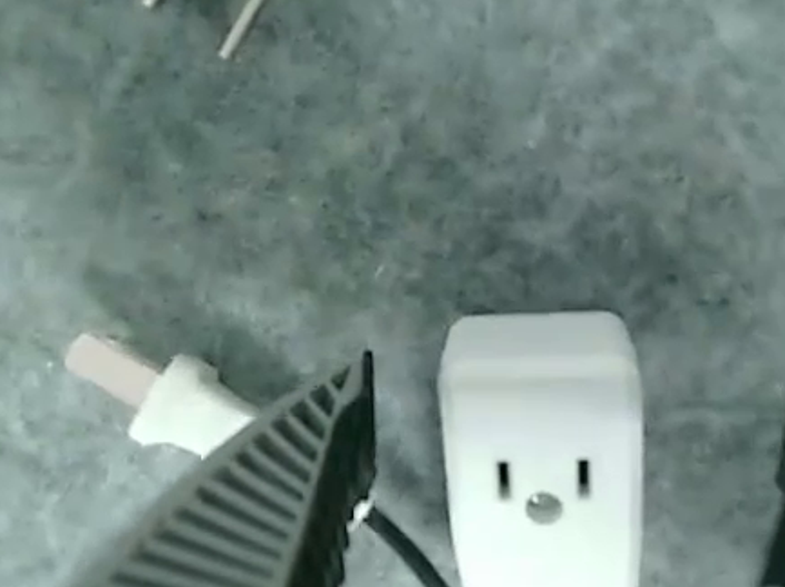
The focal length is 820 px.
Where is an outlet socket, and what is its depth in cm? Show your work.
Position in the image: (539, 470)
Edge pixels: (446, 492), (642, 485)
Size in pixels = sqrt((642 - 446)^2 + (492 - 485)^2) = 196 px
Actual size: about 2.8 cm
Distance from the camera = focal length * actual size / size in pixels = 820 * 2.8 / 196 = 11.7 cm
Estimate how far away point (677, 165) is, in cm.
12.1
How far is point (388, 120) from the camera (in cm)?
12.2
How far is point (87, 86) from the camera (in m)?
0.122
